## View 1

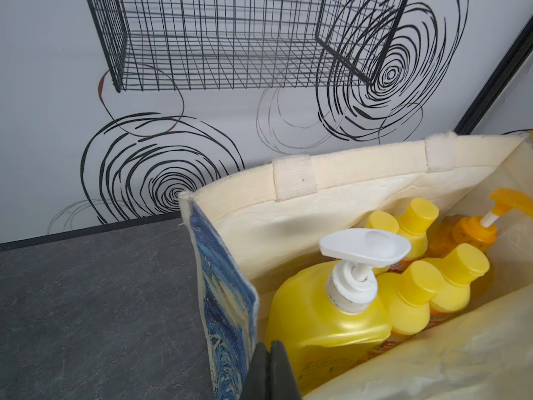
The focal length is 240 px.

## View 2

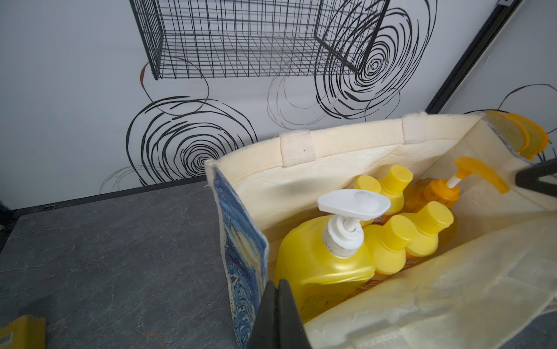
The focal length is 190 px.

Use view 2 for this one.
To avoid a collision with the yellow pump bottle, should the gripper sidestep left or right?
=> Left.
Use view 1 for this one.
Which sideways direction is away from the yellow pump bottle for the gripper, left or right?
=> Left.
